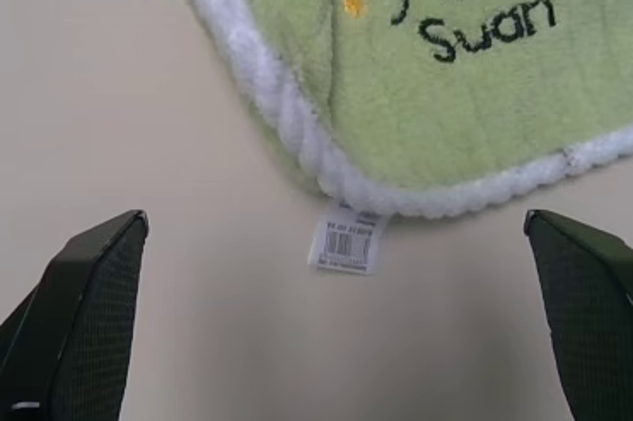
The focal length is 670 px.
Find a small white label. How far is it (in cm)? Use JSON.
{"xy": [345, 242], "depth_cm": 20.5}
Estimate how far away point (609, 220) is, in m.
0.215
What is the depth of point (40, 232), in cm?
20.1
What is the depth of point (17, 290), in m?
0.201
